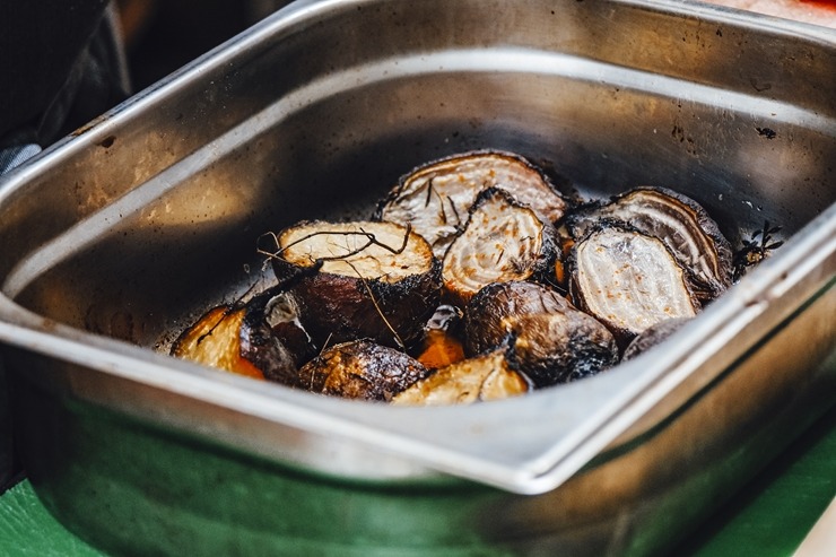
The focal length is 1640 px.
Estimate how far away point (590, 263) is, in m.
0.70
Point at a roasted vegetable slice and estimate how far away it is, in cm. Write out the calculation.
Pixel: (460, 190)
Endpoints: (379, 208), (548, 181)
Size in the image = √((548 - 379)² + (208 - 181)²) = 171 px
Physical size ≈ 8.2 cm
Distance = focal length · physical size / size in the image = 1640 · 8.2 / 171 = 78.6 cm
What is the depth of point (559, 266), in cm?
71.6
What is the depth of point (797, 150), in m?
0.76
